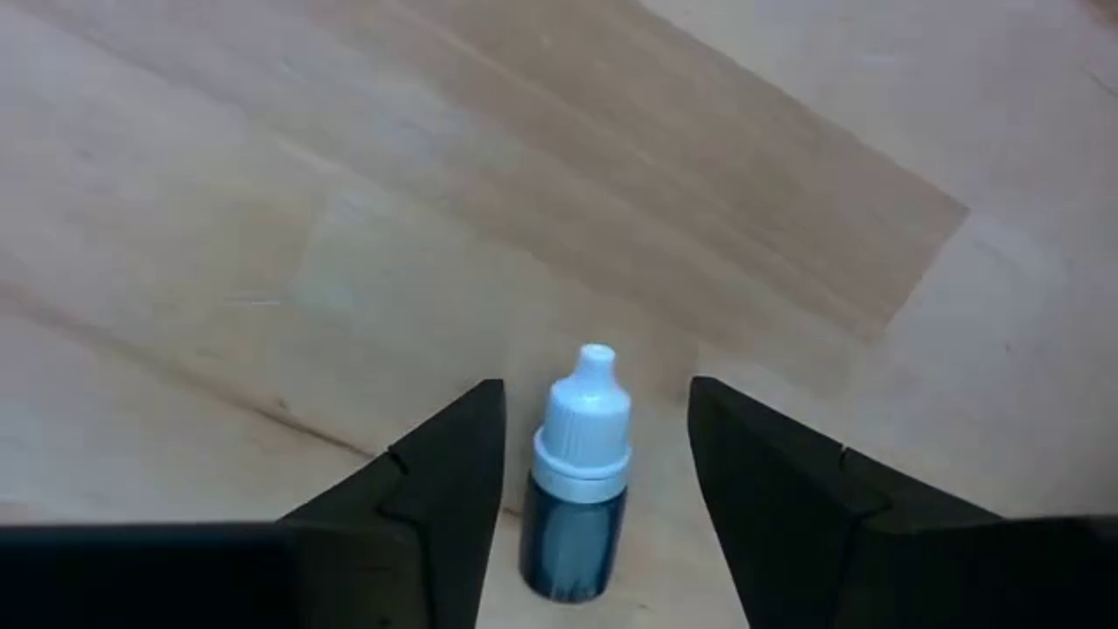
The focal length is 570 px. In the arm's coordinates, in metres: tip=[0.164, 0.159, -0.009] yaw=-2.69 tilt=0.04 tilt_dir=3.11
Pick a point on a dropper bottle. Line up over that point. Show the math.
Dropper bottle: at (580, 465)
Spot straight below the gripper: (611, 408)
Error right in the picture ~ -0.007 m
Error up in the picture ~ -0.003 m
Picture right, in the arm's axes = (cos(yaw), sin(yaw)) = (cos(-2.69), sin(-2.69)) = (-0.900, -0.436)
Picture up, in the arm's axes = (-sin(yaw), cos(yaw)) = (0.436, -0.900)
Move = error right * picture right + error up * picture up = -0.007 * (-0.900, -0.436) + (-0.003) * (0.436, -0.900) = (0.005, 0.006) m
Goal = tip + move = (0.164, 0.159) + (0.005, 0.006) = (0.169, 0.165) m
Length of the move = sqrt(0.005**2 + 0.006**2) = 0.008 m
Lined up before moving (within 0.02 m)? 0.008 < 0.02, so yes
